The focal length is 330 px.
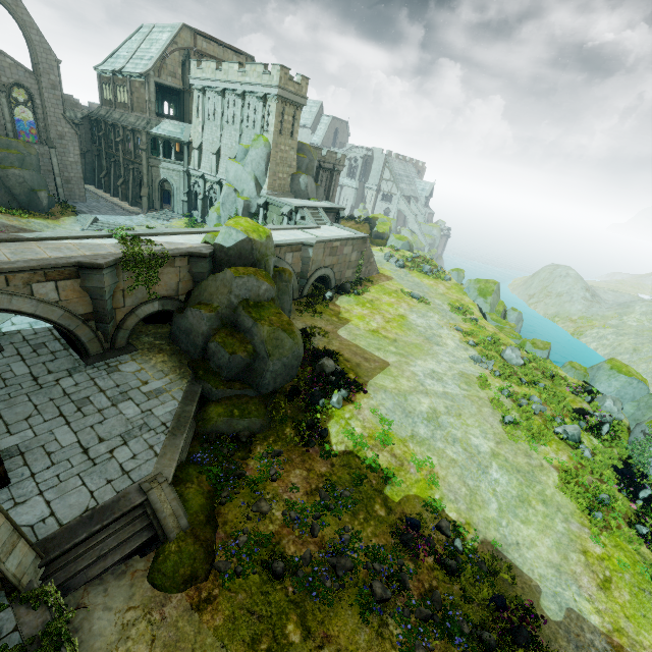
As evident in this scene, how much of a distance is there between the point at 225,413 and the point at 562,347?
58.3m

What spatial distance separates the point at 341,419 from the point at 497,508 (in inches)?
302

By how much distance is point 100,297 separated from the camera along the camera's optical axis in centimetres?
1479

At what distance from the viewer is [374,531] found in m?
12.3

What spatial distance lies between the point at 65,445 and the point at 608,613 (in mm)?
20063

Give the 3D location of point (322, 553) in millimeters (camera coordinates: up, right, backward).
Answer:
(-7792, -122, -11156)

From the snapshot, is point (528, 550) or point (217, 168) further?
point (217, 168)

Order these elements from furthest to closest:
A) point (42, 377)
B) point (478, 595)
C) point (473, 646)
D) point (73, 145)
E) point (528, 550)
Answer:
point (73, 145)
point (42, 377)
point (528, 550)
point (478, 595)
point (473, 646)

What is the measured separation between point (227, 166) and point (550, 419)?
34724 mm

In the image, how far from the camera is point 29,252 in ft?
45.9

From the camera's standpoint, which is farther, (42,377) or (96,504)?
(42,377)

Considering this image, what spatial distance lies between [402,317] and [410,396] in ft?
36.3

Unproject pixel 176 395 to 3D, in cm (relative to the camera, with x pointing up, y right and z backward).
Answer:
(-319, -683, -1492)

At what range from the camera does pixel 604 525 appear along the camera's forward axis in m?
13.9

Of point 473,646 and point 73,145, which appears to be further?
point 73,145

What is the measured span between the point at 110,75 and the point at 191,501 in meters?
52.5

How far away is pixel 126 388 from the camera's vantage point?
1470cm

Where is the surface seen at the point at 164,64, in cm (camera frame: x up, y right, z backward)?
(2976, -1839, -3712)

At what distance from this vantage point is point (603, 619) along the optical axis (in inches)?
441

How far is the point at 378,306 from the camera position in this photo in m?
29.2

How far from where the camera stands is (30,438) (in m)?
11.7

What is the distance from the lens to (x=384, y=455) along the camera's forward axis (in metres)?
14.8

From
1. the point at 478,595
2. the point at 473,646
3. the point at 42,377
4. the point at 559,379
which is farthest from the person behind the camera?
the point at 559,379
